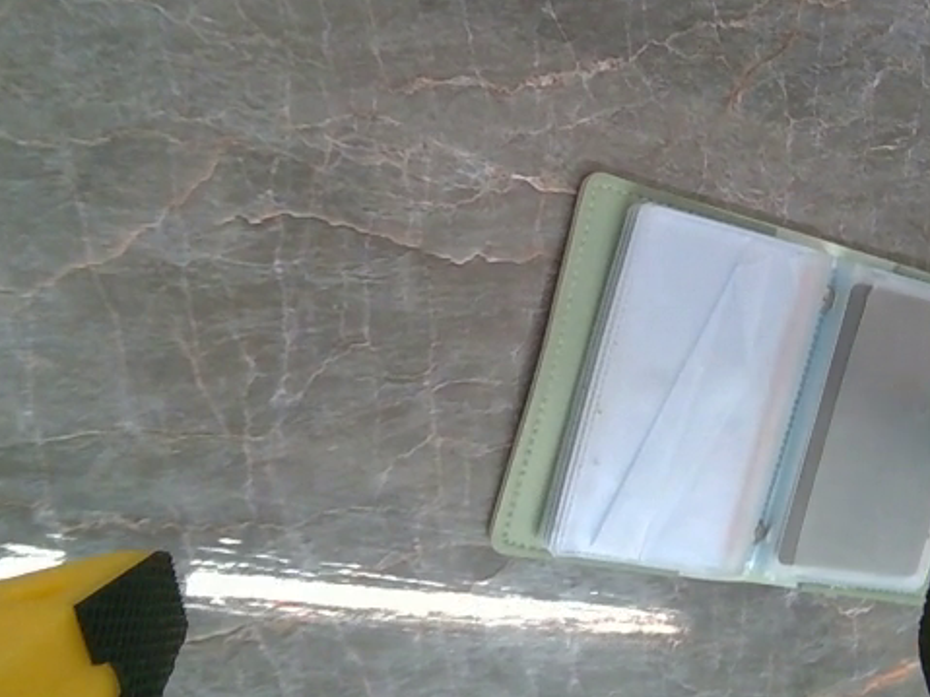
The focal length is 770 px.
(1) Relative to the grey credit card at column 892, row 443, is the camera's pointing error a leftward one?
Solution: Yes.
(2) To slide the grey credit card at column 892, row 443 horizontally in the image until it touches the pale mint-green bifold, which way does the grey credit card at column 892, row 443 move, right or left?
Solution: Left.
